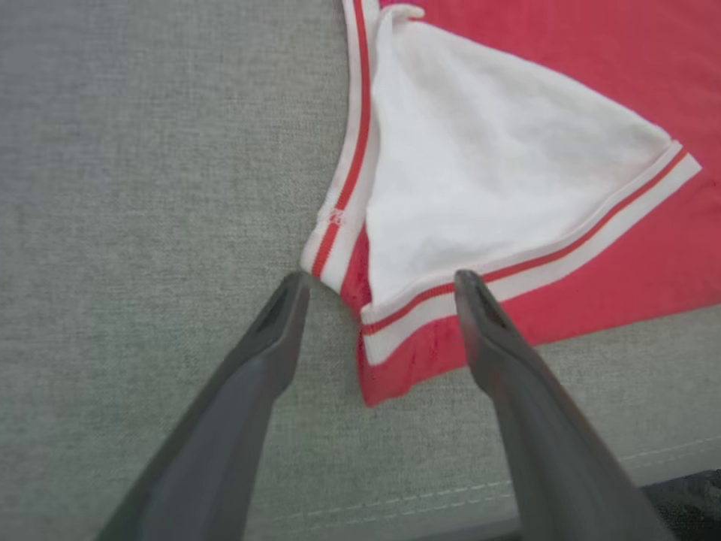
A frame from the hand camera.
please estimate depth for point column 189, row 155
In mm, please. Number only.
116
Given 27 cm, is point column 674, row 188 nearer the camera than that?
Yes.
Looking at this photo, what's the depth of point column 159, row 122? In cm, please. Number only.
11.6
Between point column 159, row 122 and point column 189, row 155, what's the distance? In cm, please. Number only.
1.5
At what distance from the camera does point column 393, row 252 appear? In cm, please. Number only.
12.1
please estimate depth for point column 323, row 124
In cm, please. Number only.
12.8
